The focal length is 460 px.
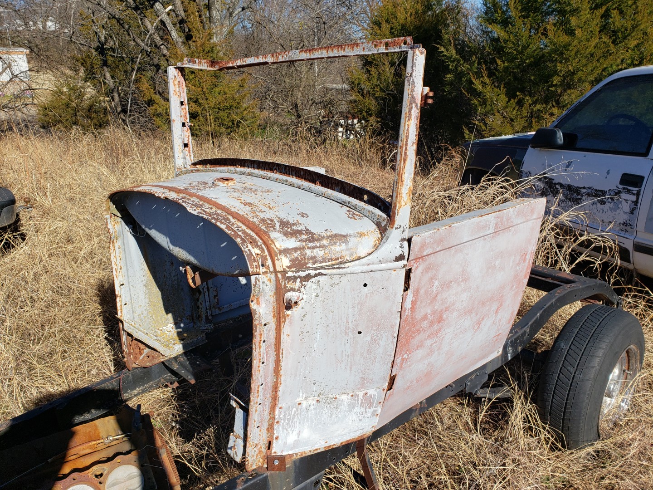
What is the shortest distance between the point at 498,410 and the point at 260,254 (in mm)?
2171

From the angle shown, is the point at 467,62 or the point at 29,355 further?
the point at 467,62

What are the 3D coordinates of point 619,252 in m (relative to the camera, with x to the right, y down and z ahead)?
(2.16, 0.05, 3.39)

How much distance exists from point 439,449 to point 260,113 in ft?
31.2

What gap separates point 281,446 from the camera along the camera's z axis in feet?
4.88

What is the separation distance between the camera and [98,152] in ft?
23.6

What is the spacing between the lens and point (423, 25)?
990cm

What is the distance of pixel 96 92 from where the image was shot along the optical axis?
429 inches

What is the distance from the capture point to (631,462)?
233 cm

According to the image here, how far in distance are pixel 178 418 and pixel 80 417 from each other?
2.15 feet

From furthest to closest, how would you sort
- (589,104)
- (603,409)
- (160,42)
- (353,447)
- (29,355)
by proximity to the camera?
(160,42), (589,104), (29,355), (603,409), (353,447)

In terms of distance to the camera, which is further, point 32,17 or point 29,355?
point 32,17

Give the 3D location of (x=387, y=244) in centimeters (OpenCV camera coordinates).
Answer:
(20, 0, 148)

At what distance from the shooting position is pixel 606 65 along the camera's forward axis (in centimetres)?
753

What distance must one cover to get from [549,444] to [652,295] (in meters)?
1.87

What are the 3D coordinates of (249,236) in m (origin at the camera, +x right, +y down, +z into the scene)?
(-0.23, -0.03, 1.35)

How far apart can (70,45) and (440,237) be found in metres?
12.3

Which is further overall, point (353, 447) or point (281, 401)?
point (353, 447)

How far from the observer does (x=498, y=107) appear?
8.30m

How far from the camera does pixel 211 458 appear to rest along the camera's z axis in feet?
8.02

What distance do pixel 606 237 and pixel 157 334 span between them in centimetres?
318

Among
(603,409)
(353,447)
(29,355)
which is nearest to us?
(353,447)

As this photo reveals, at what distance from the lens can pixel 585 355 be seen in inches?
89.0
